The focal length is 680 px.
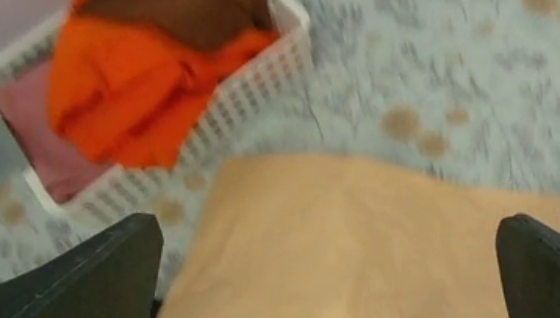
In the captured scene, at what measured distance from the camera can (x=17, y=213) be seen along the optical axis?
0.714m

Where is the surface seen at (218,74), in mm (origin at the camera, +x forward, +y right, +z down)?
(623, -55, -78)

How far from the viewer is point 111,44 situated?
2.113 ft

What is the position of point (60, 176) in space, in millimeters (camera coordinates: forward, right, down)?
(618, -194, 15)

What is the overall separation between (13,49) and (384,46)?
37.8 cm

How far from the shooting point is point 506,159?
610 millimetres

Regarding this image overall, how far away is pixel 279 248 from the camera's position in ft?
2.015

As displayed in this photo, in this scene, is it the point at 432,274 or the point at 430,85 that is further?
the point at 430,85

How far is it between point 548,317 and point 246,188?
0.545 meters

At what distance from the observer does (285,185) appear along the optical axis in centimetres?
62.9

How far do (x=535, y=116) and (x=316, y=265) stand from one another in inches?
9.83

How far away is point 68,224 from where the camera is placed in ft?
2.262

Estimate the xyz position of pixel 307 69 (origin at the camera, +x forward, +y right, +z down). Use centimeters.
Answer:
(68.8, 2.9, -9.1)

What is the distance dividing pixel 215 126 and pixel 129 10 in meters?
0.143

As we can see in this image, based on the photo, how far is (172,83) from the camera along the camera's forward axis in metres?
0.612

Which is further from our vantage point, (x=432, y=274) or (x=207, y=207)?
(x=207, y=207)

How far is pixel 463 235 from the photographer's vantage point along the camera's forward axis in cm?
58.7

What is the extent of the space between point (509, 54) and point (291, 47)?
0.716 ft

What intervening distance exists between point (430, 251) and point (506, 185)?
0.303ft

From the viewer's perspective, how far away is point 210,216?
656mm
